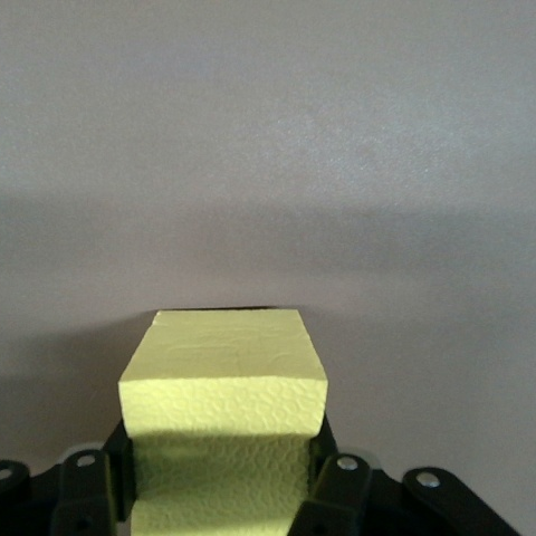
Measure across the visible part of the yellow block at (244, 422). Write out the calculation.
Real size: about 5.6 cm
Opposite edges: (125, 424), (321, 421)
Size in the image = sqrt((321 - 125)^2 + (424 - 421)^2) = 196 px
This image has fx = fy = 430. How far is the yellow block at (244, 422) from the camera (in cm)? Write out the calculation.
Distance = focal length * real size / size in the image = 430 * 5.6 / 196 = 12.3 cm
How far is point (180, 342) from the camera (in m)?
0.15
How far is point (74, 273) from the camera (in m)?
0.17
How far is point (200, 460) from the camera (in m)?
0.13
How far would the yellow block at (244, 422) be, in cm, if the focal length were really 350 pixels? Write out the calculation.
Distance = focal length * real size / size in the image = 350 * 5.6 / 196 = 10.0 cm
